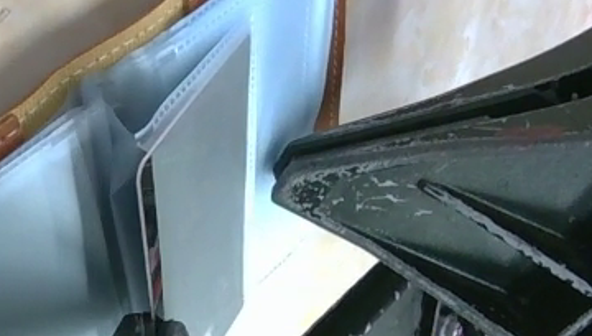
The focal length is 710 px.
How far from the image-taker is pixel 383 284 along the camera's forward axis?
0.332m

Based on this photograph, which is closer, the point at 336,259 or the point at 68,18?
the point at 68,18

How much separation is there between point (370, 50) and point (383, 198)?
6.6 centimetres

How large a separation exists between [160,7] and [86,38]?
0.017m

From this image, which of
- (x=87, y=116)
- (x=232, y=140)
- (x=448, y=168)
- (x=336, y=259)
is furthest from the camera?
(x=336, y=259)

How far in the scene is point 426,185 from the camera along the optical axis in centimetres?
18.0

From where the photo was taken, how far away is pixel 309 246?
0.796 feet

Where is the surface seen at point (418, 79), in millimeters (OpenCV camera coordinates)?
(41, -30, 270)

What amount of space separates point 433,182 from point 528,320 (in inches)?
1.86

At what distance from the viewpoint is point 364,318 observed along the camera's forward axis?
318mm

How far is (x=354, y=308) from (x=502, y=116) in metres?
0.147

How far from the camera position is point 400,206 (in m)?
0.185

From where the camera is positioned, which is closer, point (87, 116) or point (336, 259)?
point (87, 116)

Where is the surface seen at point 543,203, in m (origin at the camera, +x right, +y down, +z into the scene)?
(0.057, 0.009, 0.183)

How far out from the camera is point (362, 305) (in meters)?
0.317

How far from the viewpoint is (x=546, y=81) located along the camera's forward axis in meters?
0.185

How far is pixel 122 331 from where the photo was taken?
12.7 cm

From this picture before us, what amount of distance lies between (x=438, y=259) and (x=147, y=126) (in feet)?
0.308

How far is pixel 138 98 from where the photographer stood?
0.133m

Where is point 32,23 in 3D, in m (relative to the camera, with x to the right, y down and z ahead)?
(-0.046, -0.025, 0.121)

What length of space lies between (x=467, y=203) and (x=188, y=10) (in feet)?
0.270

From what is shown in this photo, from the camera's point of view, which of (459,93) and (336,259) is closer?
(459,93)

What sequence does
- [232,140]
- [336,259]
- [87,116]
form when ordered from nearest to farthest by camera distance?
1. [87,116]
2. [232,140]
3. [336,259]
